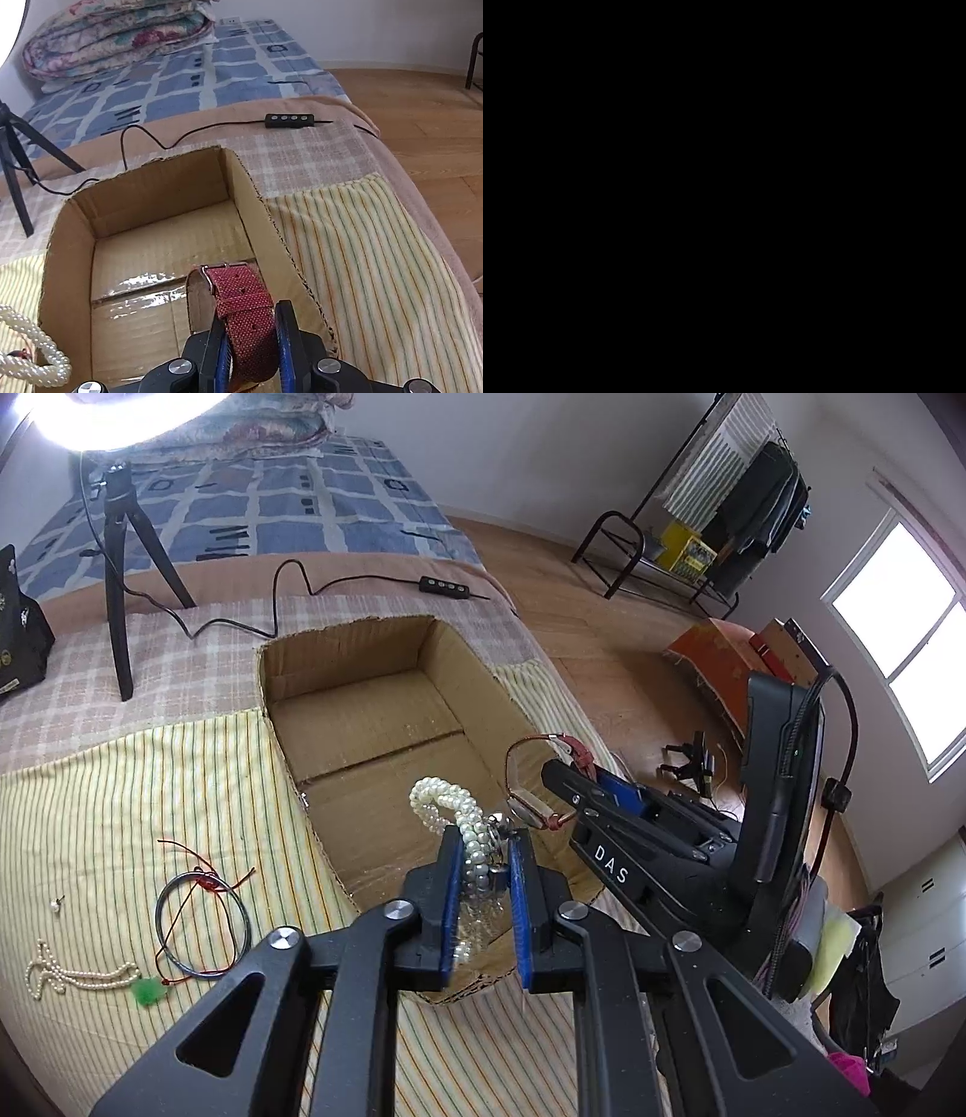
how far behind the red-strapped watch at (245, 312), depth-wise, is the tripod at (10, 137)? Approx. 22.4 centimetres.
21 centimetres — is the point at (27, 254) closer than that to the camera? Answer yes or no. No.
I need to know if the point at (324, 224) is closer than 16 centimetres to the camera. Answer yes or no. No.
